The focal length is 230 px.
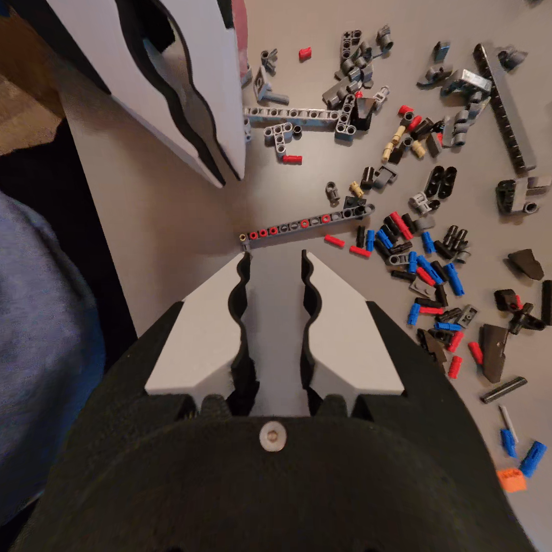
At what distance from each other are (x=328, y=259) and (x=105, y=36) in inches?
6.52

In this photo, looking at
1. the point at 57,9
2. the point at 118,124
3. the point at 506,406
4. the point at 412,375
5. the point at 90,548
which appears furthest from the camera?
the point at 118,124

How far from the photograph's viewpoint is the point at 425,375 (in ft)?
0.217

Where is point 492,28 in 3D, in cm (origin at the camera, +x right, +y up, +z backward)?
(16.6, 19.0, -17.8)

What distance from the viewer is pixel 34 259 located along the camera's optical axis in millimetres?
212

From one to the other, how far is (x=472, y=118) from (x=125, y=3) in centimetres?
22.3

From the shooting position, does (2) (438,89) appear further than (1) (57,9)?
Yes

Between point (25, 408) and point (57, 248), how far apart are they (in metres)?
0.155

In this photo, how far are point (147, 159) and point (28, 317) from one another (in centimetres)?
16.7

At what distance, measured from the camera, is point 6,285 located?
7.52 inches

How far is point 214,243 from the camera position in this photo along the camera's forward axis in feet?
0.635

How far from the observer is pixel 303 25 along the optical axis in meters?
0.195

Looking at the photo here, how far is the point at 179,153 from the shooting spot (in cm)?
13.2

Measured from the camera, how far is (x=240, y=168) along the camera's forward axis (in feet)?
0.452

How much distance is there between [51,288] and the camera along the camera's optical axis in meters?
0.213

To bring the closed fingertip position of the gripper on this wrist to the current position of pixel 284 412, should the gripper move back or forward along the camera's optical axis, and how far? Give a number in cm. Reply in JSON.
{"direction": "forward", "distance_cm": 2.6}

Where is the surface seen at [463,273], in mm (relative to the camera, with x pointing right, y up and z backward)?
(137, 2, -170)

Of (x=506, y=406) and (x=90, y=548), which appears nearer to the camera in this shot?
(x=90, y=548)

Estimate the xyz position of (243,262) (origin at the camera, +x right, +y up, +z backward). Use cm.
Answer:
(-1.7, 0.7, -11.9)

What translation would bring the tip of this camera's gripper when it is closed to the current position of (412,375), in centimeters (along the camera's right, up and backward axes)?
(3.8, -4.3, 8.6)

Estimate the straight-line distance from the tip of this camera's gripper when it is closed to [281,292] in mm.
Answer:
43

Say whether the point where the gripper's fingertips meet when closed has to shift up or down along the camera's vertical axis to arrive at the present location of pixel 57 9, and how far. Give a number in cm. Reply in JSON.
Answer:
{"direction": "up", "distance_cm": 9.0}

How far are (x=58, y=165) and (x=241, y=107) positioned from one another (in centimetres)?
29.1

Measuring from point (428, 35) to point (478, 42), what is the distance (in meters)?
0.037

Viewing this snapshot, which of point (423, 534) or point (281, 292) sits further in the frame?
point (281, 292)

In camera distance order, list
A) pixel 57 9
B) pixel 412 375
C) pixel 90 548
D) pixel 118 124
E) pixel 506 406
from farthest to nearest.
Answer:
pixel 118 124
pixel 506 406
pixel 57 9
pixel 412 375
pixel 90 548

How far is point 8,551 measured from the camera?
0.196 metres
